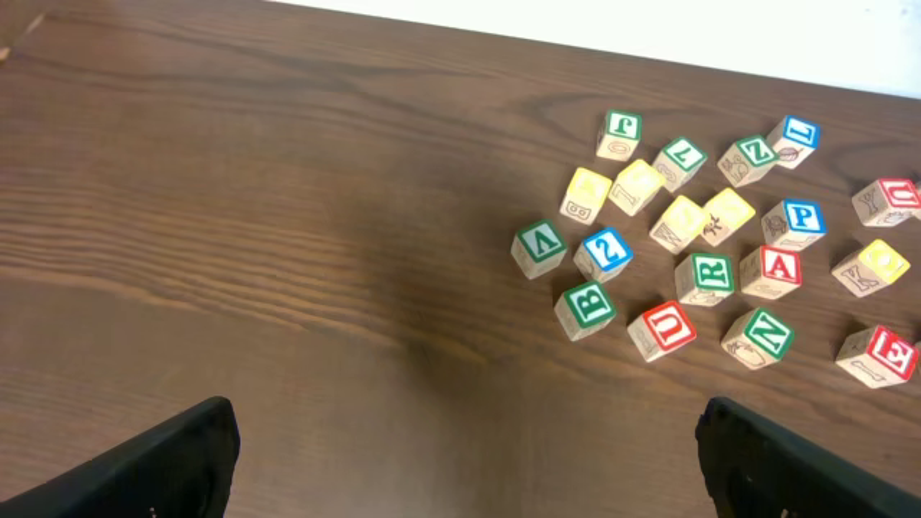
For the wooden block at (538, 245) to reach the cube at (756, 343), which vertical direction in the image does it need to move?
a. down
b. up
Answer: a. down
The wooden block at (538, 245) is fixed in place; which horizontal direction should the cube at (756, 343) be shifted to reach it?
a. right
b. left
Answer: b. left
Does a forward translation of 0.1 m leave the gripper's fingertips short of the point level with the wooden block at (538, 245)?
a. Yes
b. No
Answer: a. Yes
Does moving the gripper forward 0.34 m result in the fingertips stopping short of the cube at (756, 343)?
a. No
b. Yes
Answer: a. No
